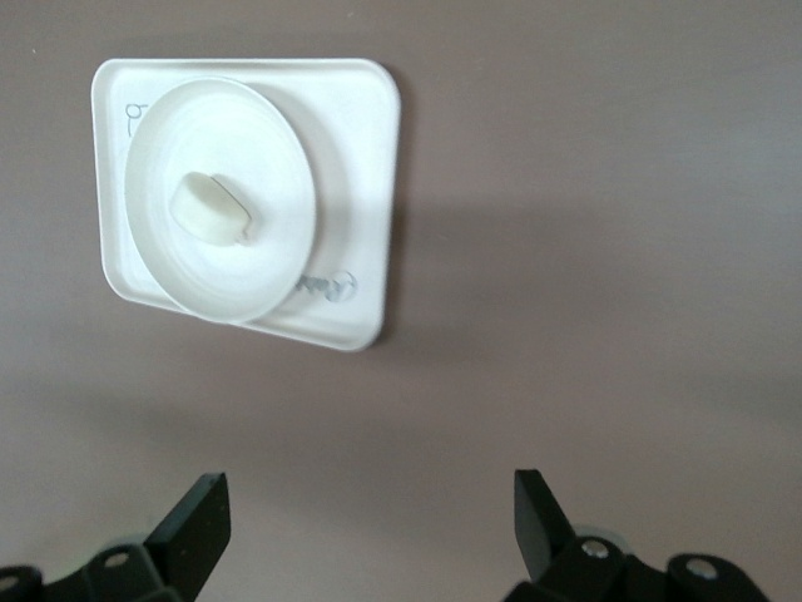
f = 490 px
Query: Find the offset of the plate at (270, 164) from the fingertip point, expressed in the gripper frame. (Unit: mm) Leave out the unit. Use signs: + is right and up and forward.
Result: [-98, +146, +259]
Query: Find the offset of the bun from the fingertip point, expressed in the gripper frame. (Unit: mm) Leave out the unit. Positive means right and up and forward.
Result: [-140, +111, +249]
Query: Find the offset of the tray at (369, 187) from the fingertip point, expressed in the gripper frame. (Unit: mm) Leave out the unit. Positive means right and up and forward.
Result: [-14, +124, +228]
